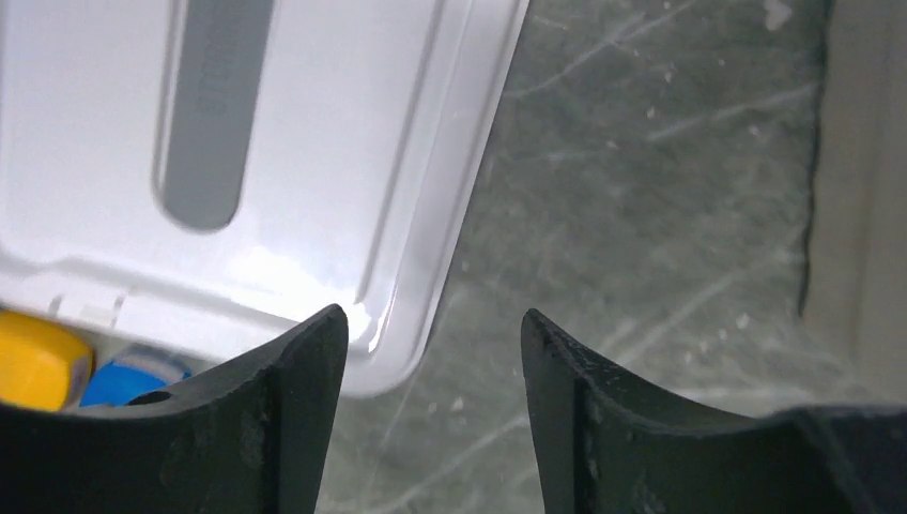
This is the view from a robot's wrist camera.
In this photo, the way the white lid at (321, 139) must go, left or right, to reach the blue block at (128, 377) is left.
If the robot picked up the white lid at (321, 139), it would carry it to the orange block at (37, 364) by moving it to the left in the frame.
The orange block at (37, 364) is the target; the vertical direction the white lid at (321, 139) needs to travel in the image is down.
